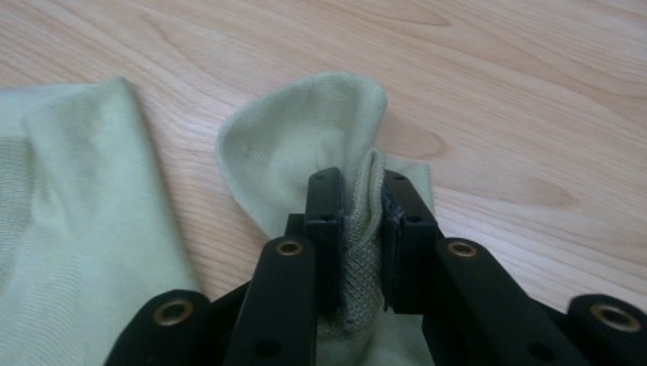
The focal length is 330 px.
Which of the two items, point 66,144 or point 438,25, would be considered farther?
point 438,25

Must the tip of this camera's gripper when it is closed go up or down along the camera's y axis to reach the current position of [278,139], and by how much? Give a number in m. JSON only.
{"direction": "up", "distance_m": 0.020}

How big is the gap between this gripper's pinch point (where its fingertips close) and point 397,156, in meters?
0.029

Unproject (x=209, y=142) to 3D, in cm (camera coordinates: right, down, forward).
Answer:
(-4.2, -1.5, 12.4)

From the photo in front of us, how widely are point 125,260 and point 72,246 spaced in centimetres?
1.7

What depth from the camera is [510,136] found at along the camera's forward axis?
0.133m

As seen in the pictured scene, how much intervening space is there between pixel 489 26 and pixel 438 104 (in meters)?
0.054

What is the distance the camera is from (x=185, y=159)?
0.396 ft

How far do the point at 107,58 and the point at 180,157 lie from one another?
0.058 meters

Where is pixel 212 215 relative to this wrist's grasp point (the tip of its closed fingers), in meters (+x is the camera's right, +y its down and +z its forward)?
(-0.046, 0.005, 0.001)

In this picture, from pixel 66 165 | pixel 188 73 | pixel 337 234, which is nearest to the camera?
pixel 337 234

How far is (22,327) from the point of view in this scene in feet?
0.304

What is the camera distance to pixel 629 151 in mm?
134

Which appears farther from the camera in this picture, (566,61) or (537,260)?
(566,61)

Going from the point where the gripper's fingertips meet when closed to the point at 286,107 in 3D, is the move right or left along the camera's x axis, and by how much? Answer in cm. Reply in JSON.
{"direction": "left", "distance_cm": 2.0}

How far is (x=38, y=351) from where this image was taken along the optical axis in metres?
0.091

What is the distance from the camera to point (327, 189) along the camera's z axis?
0.285 feet

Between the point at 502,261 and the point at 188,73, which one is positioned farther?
the point at 188,73

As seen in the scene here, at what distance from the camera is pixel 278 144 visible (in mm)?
102

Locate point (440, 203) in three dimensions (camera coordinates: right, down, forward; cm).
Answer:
(4.3, 0.8, 12.0)

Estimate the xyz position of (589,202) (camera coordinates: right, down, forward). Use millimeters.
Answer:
(101, 7, 125)

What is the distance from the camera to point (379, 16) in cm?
15.3

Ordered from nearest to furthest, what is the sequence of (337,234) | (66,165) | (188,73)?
(337,234) → (66,165) → (188,73)

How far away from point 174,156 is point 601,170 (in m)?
0.165

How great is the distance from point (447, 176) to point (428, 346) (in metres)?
0.064

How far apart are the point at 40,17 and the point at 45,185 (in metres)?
0.083

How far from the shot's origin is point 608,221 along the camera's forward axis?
122 mm
